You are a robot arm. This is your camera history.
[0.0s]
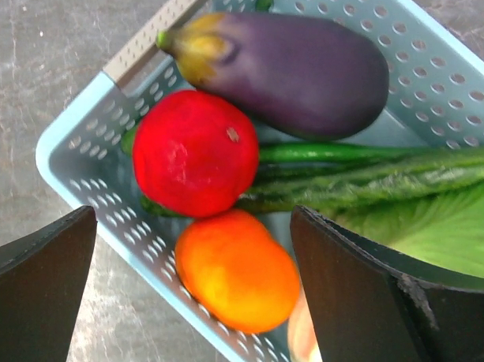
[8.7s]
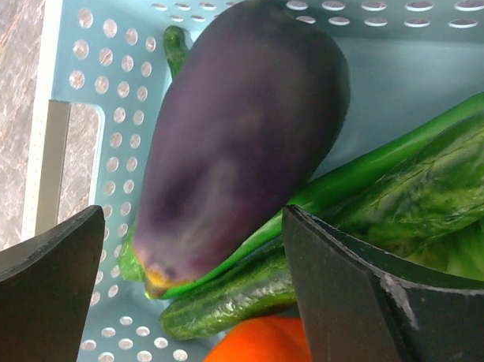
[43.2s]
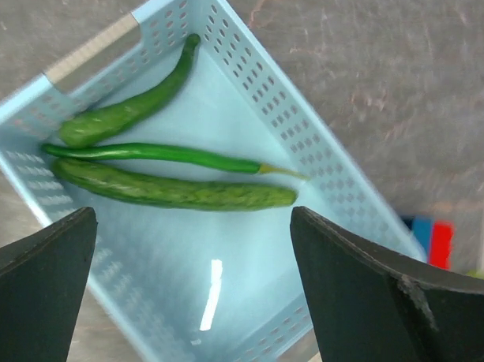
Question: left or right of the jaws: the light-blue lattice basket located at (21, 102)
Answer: I'd say left.

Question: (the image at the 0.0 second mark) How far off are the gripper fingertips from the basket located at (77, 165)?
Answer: The gap is 10.1 cm.

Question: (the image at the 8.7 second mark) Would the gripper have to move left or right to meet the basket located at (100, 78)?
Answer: I'd say left.

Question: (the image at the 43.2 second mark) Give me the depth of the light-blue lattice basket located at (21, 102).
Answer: The depth is 24.8 cm.

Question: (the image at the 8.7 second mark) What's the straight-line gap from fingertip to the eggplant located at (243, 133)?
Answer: About 4.5 cm from the eggplant located at (243, 133).

